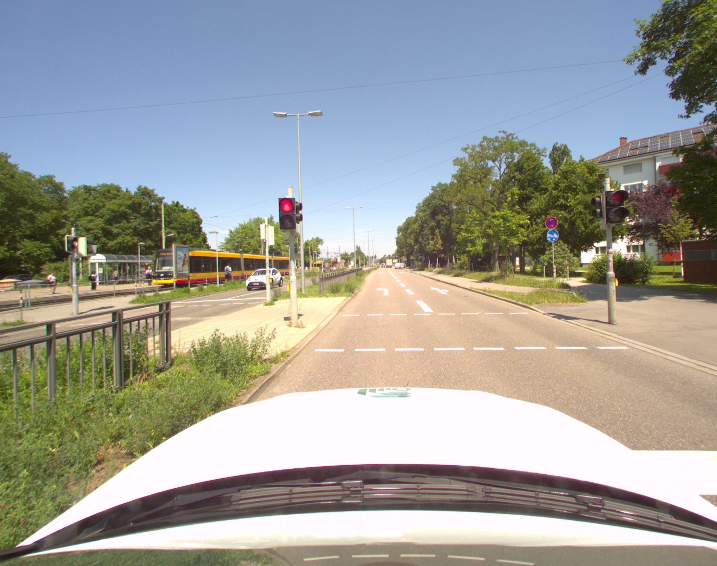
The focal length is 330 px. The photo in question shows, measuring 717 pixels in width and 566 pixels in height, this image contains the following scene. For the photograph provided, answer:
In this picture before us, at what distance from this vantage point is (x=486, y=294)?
14753mm

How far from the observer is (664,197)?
25054 mm

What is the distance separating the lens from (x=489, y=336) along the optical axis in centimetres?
666

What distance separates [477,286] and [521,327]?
11210mm

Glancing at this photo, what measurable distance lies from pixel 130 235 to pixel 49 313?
171ft

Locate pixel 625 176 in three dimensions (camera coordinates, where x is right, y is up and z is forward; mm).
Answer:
(35727, 14033, 41222)

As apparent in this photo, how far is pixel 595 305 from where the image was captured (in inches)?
382

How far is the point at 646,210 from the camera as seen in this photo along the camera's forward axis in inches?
1107

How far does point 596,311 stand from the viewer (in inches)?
352

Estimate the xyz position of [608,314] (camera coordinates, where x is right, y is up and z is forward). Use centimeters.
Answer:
(583, -74, 740)

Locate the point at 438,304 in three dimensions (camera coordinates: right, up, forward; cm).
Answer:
(298, -76, 1210)

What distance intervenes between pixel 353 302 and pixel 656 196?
31.9m

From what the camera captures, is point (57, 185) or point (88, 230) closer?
point (88, 230)

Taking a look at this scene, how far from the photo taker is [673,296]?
1045 centimetres

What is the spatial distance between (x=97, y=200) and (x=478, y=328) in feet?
218

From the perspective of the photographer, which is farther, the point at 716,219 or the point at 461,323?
the point at 716,219

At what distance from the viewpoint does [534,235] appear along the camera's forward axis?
2983cm

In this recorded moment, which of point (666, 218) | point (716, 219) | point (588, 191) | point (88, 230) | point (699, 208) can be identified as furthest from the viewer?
point (88, 230)

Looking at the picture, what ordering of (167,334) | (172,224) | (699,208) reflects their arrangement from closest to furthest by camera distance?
(167,334) → (699,208) → (172,224)

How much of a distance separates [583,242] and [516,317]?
24.6 meters

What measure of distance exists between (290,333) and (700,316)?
30.5ft

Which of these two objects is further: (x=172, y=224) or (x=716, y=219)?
(x=172, y=224)

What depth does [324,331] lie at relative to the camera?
7713mm
